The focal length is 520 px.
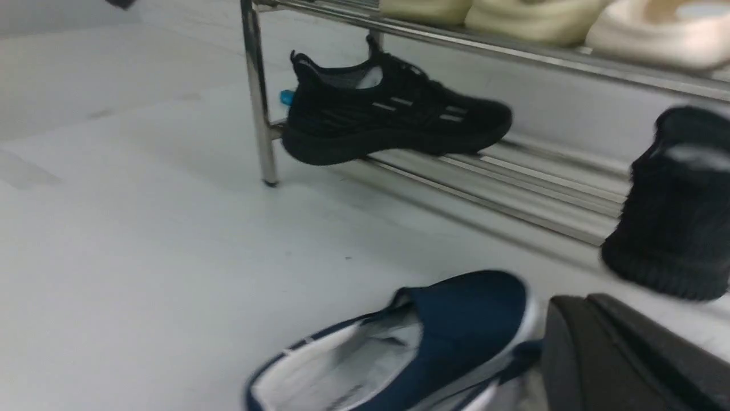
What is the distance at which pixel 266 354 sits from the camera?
17.04 inches

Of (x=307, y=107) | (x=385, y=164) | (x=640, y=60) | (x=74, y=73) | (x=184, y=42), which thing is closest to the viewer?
(x=640, y=60)

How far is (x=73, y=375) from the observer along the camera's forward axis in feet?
1.354

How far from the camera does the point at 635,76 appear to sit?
1.284 ft

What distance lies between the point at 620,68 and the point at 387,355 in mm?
278

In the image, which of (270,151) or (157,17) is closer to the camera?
(270,151)

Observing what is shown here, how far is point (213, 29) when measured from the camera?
4.659 ft

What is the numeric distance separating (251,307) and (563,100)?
62.9 centimetres

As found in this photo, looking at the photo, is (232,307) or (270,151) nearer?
(232,307)

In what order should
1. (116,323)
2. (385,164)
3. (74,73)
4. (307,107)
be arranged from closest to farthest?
(116,323)
(307,107)
(385,164)
(74,73)

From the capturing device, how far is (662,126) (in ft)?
1.325

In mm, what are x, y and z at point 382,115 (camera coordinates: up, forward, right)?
(112, 580, 7)

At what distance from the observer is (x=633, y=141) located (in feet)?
2.665

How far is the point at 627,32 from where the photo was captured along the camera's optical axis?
1.269 ft

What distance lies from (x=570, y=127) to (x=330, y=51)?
0.524 metres

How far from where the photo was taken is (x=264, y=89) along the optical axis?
0.617 meters

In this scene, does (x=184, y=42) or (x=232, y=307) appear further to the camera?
(x=184, y=42)

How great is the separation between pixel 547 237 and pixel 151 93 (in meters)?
0.879

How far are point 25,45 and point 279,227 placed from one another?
128.8cm

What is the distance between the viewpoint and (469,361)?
360mm

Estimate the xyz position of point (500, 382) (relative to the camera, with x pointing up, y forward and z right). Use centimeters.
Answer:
(-10.6, 32.9, 7.9)

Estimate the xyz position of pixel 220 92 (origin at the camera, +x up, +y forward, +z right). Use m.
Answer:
(0.263, 1.114, -0.334)

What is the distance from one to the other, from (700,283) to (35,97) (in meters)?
1.189
